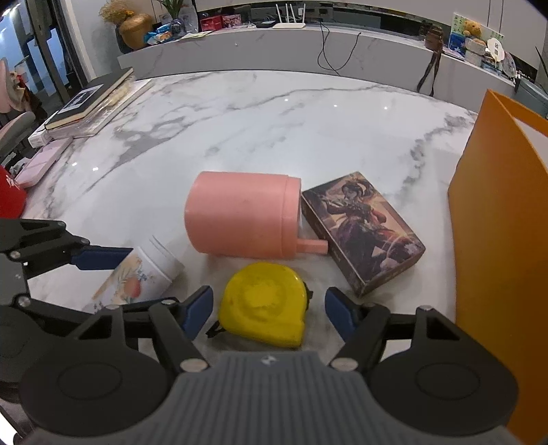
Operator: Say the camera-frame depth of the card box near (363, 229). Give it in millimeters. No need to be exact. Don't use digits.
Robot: One hundred sixty-seven millimetres.
